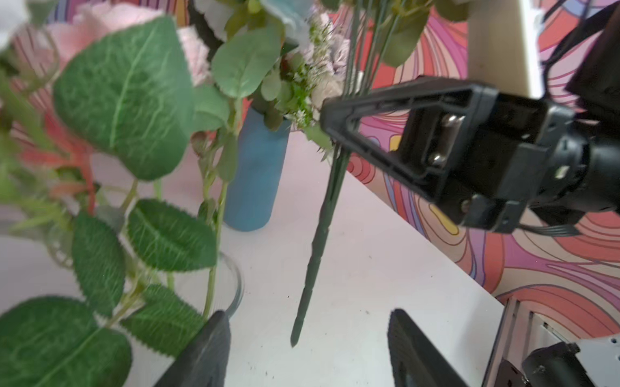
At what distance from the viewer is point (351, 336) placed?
1.432ft

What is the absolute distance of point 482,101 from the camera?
13.9 centimetres

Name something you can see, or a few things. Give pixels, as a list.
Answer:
- blue vase [255, 177]

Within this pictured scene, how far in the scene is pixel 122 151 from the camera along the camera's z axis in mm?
84

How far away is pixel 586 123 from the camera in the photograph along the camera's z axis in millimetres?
171

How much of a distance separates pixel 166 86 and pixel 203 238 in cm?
5.8

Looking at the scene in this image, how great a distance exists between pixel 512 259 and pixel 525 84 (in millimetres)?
650

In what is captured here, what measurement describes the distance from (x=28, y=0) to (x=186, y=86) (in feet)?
0.125

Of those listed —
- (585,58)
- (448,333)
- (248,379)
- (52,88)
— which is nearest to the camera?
(52,88)

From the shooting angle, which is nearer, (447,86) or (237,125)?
(447,86)

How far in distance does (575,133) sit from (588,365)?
0.328 m

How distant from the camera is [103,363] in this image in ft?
0.286

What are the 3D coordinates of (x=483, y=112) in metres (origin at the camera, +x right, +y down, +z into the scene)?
(0.093, -0.041, 0.142)

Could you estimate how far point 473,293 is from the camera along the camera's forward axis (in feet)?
2.016

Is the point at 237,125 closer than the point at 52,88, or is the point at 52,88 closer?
the point at 52,88

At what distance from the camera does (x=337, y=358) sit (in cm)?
40.4

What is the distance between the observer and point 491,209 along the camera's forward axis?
13.9 cm

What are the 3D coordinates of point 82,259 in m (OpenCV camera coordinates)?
(-0.082, 0.022, 0.099)
